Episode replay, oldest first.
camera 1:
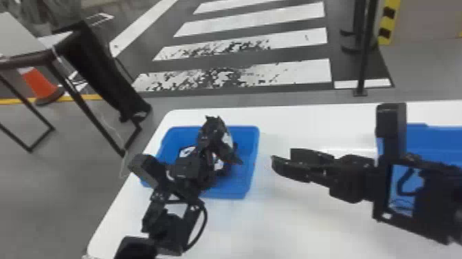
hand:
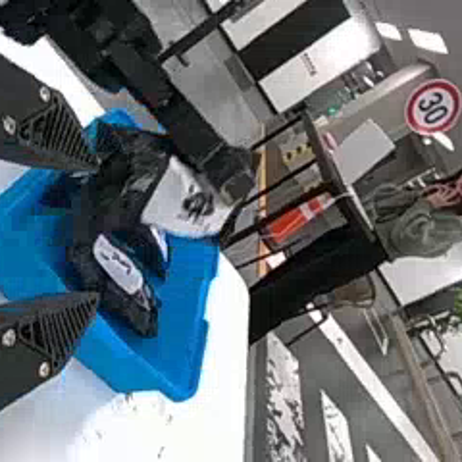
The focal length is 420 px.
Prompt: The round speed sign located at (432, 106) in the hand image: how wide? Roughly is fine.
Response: Approx. 40 centimetres.

